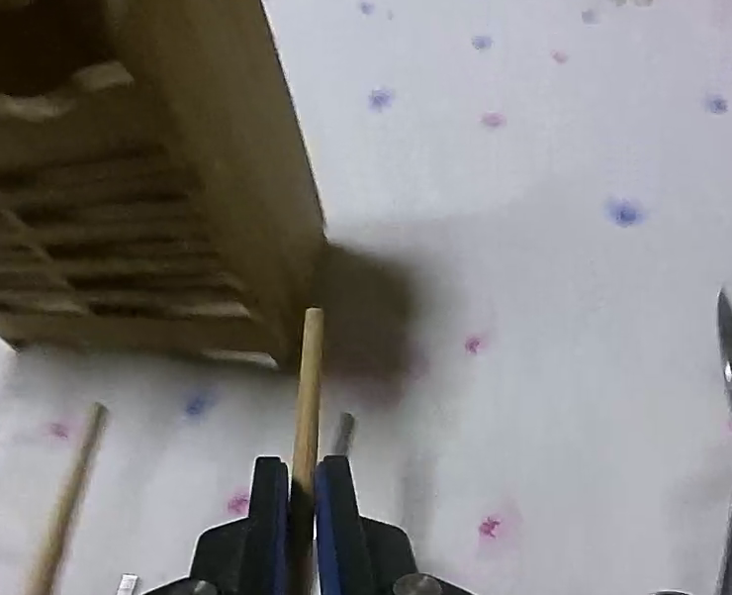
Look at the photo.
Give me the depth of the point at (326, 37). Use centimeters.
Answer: Maybe 35.8 centimetres.
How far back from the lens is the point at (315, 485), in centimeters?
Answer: Roughly 11.7 centimetres from the viewpoint.
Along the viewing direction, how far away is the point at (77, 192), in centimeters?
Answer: Close to 15.3 centimetres.
